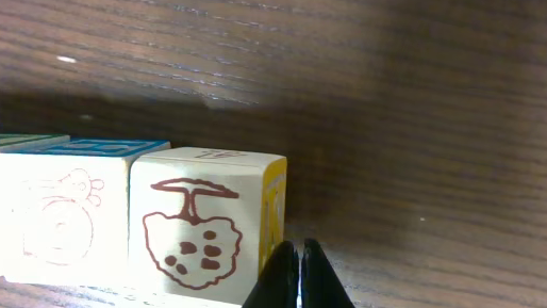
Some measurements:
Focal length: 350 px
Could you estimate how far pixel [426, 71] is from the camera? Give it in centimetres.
The distance from the camera to pixel [426, 71] is 9.7cm.
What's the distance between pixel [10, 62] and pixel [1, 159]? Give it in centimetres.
The vector from pixel [10, 62] to pixel [1, 159] has a length of 4.0cm.
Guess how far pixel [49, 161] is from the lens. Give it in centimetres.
From the viewpoint of this photo, pixel [49, 161] is 8.0cm away.
